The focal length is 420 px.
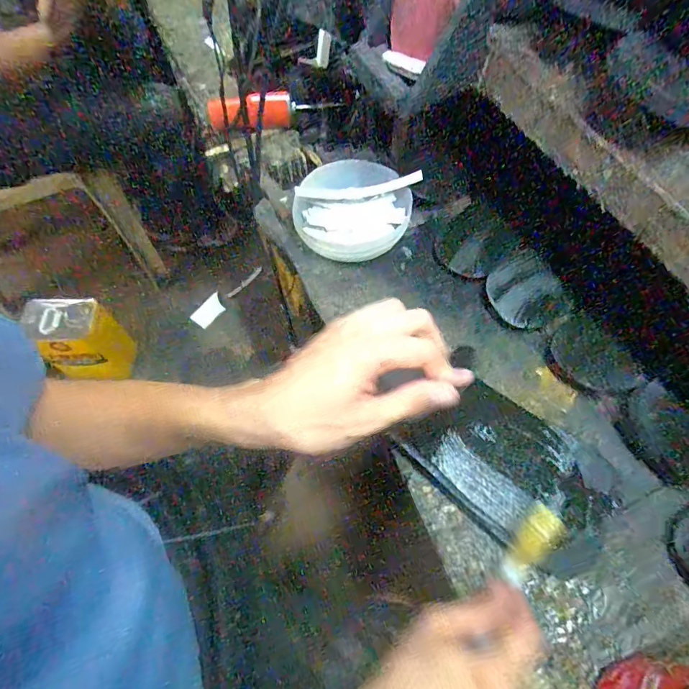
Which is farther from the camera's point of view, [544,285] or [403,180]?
[403,180]

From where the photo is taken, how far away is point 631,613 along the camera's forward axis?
35.9 cm

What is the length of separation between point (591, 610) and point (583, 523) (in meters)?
0.07

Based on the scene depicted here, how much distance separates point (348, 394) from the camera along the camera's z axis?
26.5 centimetres

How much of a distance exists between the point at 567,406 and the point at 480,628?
0.812ft

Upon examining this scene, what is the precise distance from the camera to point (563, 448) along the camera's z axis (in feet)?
1.36

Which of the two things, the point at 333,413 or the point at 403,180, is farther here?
the point at 403,180

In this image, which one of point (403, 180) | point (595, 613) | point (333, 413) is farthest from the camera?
point (403, 180)

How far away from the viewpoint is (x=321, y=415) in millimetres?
262

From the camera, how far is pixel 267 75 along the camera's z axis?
0.60 metres

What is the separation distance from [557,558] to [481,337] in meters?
0.24

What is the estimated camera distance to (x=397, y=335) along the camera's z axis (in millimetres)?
283

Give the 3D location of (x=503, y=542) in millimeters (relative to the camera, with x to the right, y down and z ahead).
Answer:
(141, 175, 370)

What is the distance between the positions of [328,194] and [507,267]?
0.25 metres

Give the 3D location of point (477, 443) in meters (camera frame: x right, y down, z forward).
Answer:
(0.129, 0.096, 0.407)

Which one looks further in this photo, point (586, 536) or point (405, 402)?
point (586, 536)

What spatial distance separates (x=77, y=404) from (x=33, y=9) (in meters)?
0.52

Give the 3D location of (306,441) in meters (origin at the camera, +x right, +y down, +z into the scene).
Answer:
(-0.025, 0.062, 0.270)

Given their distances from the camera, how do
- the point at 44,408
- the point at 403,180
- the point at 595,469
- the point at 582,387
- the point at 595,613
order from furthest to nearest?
the point at 403,180 → the point at 582,387 → the point at 595,469 → the point at 595,613 → the point at 44,408

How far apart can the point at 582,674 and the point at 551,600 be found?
5.2 cm

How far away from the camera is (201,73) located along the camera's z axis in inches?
29.78

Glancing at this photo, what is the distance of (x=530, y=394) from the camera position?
47.5 cm

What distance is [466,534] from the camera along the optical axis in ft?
1.28
